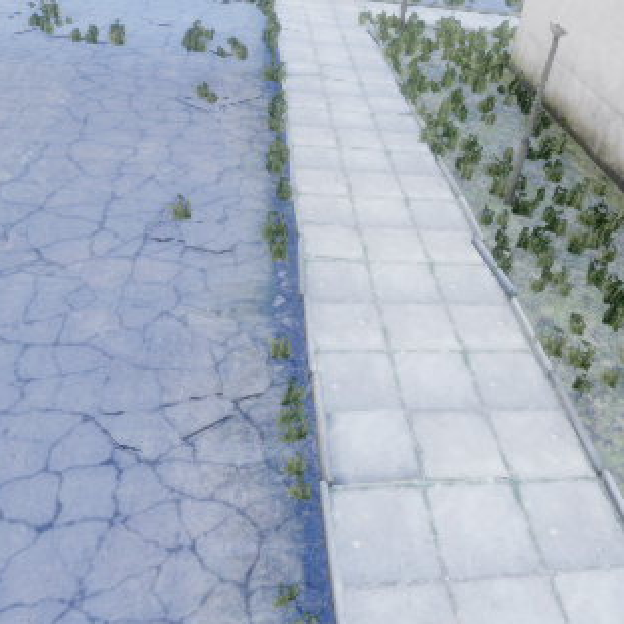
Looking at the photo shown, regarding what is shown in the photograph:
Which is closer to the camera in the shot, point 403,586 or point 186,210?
point 403,586

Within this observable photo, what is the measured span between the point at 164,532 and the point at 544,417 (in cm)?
444

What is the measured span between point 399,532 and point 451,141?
9.25 meters

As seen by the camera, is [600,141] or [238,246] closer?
[238,246]

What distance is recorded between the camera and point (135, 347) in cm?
811

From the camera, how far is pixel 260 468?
272 inches

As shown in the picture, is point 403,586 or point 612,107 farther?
point 612,107

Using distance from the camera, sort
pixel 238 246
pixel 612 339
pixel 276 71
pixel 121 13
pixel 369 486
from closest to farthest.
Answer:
pixel 369 486 → pixel 612 339 → pixel 238 246 → pixel 276 71 → pixel 121 13

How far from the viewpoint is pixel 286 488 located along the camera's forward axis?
660 cm

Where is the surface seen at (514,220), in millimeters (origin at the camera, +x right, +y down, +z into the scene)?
(3702, -1698, 11311)

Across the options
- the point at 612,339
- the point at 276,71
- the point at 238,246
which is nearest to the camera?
the point at 612,339

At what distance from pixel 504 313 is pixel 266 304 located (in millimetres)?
3420

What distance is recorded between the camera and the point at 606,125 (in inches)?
517

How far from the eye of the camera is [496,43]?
63.3 ft

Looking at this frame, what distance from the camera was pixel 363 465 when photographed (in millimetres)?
6986

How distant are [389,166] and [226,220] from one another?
12.6 feet

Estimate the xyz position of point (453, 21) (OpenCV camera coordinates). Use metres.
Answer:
(4.89, -10.02, 20.78)

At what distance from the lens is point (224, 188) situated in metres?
11.3

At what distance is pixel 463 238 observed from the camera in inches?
421

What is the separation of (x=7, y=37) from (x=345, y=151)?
31.1ft

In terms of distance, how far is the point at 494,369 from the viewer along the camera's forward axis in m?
8.30

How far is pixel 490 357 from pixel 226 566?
4.23 meters

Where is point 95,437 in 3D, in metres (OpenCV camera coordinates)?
(-2.19, 1.24, 7.07)
